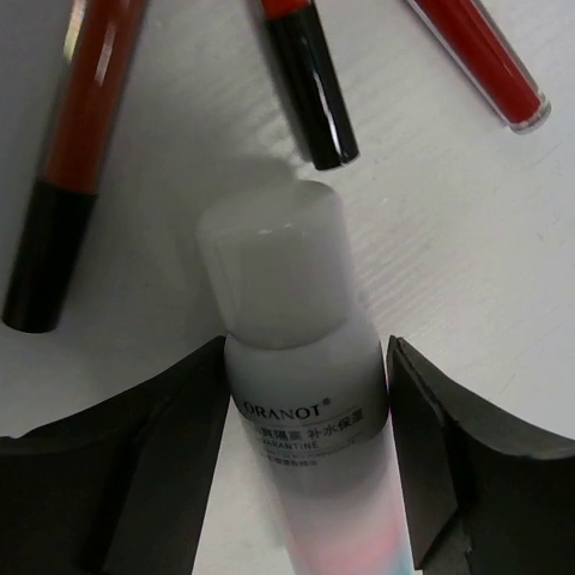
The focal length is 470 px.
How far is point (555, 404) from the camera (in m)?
0.222
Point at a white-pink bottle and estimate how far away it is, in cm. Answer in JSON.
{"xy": [304, 395], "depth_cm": 11.9}
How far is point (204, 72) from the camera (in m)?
0.115
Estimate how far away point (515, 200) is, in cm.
16.3
